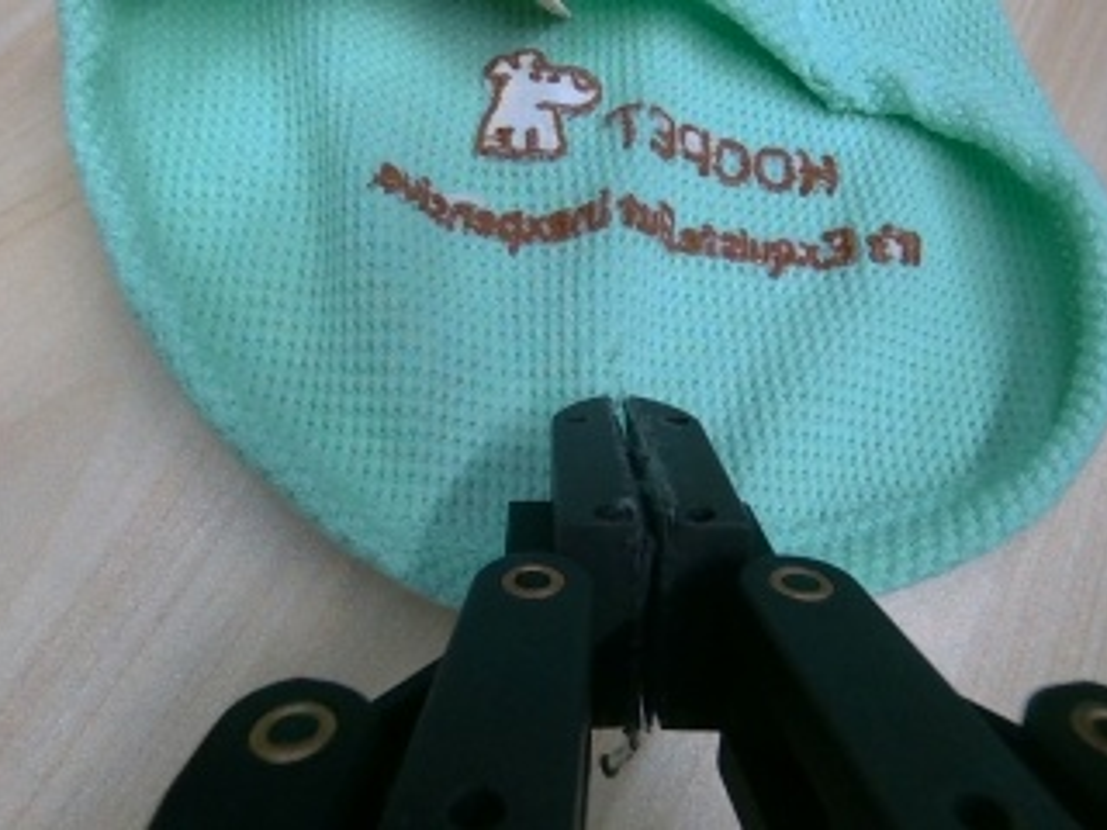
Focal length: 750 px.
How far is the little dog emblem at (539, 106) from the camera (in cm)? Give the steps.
True size ≈ 1.7 cm
Endpoints: (491, 100), (587, 113)
Size in pixels = √((587 - 491)² + (113 - 100)²) = 97 px
Distance = focal length × true size / size in pixels = 750 × 1.7 / 97 = 13.1 cm
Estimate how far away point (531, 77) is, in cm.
13.5
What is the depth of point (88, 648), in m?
0.100
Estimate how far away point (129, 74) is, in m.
0.118
